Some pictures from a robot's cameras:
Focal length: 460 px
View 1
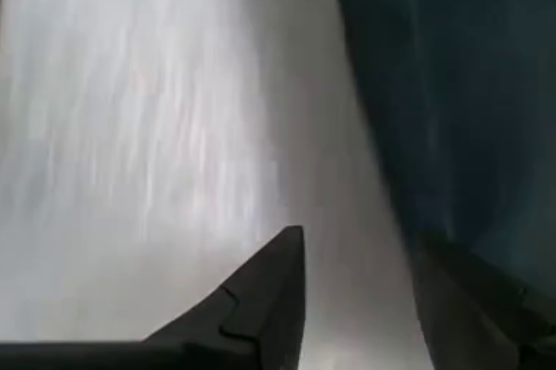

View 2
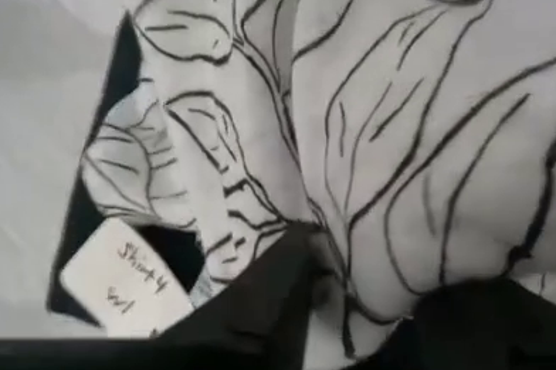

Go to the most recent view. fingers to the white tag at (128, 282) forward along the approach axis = 5.5 centimeters
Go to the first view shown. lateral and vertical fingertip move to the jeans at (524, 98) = right 6.6 centimeters; up 2.1 centimeters
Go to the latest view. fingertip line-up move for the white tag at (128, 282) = left 8.2 centimeters; down 4.8 centimeters
